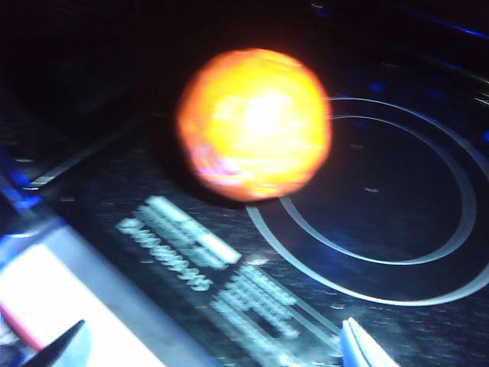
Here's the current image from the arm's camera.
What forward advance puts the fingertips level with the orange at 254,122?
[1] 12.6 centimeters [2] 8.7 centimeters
[2] 8.7 centimeters

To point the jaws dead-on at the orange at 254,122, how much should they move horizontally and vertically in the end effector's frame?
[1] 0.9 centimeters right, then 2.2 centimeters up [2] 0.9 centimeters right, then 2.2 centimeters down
[1] 0.9 centimeters right, then 2.2 centimeters up

